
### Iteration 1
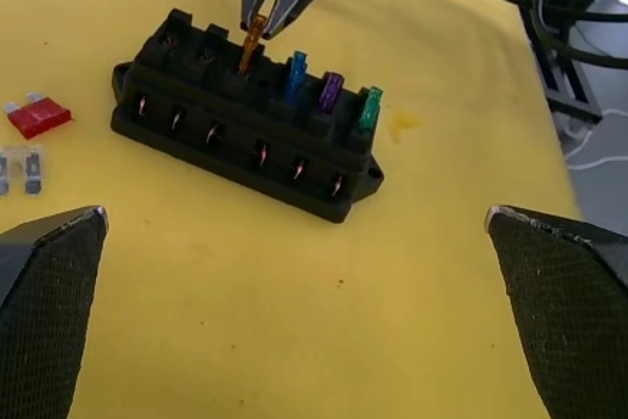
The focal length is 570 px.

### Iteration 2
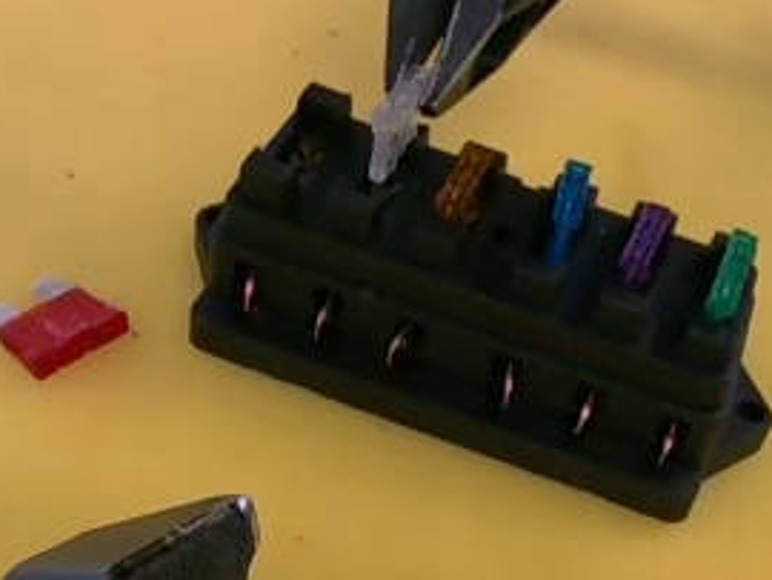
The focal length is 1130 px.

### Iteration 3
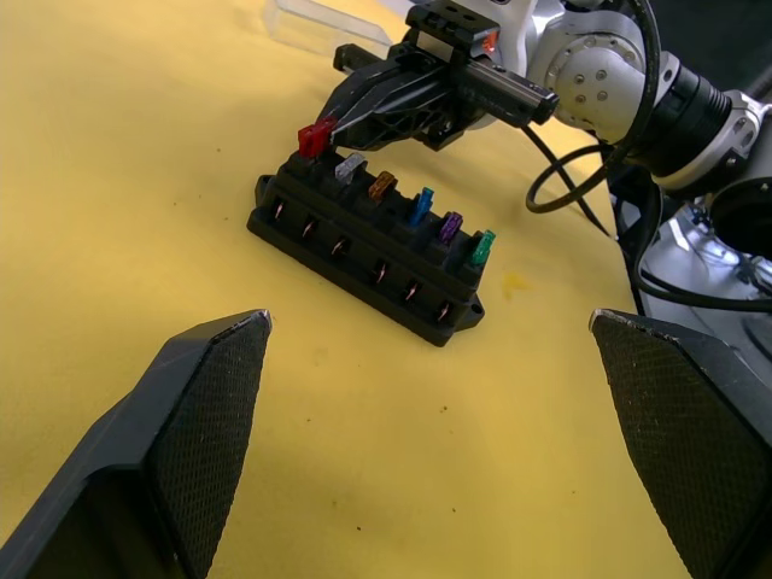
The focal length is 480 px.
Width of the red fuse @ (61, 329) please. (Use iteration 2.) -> 1.8 cm.
